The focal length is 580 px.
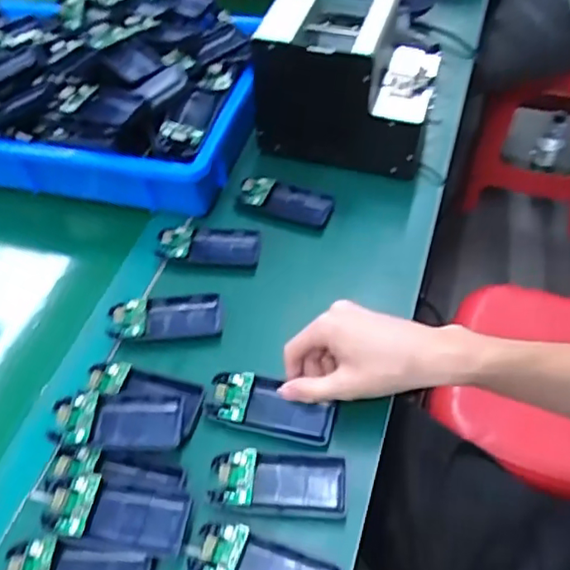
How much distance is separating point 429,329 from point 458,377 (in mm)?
41

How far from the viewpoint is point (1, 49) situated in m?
0.688

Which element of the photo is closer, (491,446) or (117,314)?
(117,314)

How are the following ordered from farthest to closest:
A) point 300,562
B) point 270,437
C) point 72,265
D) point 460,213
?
point 460,213
point 72,265
point 270,437
point 300,562

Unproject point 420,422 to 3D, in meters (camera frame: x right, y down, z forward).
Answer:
(0.150, 0.151, 0.645)

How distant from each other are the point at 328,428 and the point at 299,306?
0.172 meters

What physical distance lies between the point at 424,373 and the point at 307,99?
319 mm

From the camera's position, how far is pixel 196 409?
1.571 ft

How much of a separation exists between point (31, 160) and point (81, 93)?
0.087m

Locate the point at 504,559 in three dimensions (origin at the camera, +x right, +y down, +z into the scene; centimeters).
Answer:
(19.5, 24.4, 52.2)

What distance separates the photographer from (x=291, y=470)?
447mm

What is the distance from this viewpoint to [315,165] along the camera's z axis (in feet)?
2.102

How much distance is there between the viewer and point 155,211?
0.625m

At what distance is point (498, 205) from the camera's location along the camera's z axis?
151.8 cm

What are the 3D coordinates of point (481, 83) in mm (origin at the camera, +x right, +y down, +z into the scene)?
(379, -389, 1119)

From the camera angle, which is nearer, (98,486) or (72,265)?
(98,486)

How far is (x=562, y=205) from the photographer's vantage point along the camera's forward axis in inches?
62.93

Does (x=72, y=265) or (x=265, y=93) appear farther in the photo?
(x=72, y=265)

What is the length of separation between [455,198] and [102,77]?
3.424 feet

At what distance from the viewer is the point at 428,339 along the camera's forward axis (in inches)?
17.14

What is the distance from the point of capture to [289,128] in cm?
63.1

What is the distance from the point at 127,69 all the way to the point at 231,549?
0.477m

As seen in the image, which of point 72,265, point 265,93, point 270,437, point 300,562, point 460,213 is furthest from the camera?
point 460,213
